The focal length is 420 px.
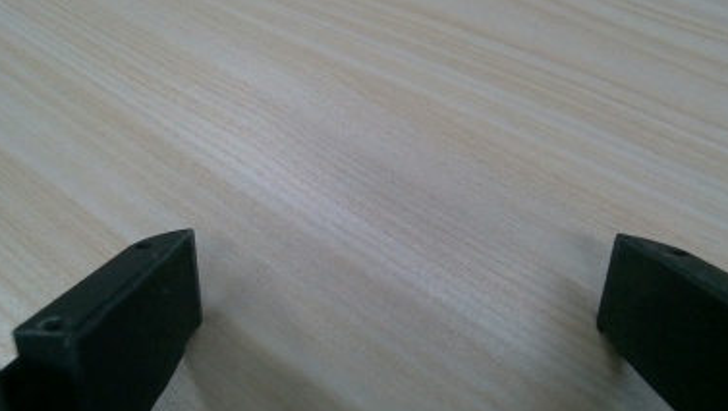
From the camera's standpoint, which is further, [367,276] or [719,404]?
[367,276]

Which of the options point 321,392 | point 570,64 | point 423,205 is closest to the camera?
point 321,392

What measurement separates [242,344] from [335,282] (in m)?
0.025

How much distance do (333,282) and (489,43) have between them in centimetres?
9.7

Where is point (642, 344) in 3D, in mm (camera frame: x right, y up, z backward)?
(50, -25, -75)

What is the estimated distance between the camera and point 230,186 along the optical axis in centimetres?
11.4

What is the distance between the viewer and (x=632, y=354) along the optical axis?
0.252 feet

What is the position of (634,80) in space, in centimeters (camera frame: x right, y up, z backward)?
(8.6, 4.0, -13.5)

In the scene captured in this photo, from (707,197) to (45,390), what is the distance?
5.85 inches

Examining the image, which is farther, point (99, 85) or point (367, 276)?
point (99, 85)

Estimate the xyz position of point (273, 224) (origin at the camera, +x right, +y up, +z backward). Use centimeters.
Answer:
(-2.4, -0.5, -10.9)

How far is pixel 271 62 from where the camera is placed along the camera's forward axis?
136mm

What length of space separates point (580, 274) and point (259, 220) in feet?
0.268

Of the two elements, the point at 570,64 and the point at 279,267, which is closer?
the point at 279,267

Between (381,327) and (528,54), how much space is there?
0.334 ft

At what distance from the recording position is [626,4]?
152 millimetres

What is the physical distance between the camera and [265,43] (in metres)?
0.141

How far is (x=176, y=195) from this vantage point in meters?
0.112

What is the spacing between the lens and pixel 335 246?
0.348 ft

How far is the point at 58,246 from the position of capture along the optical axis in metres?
0.105

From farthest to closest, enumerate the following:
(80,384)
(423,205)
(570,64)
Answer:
(570,64)
(423,205)
(80,384)

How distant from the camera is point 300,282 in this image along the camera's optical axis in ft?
0.332

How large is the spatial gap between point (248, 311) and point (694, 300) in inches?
3.36
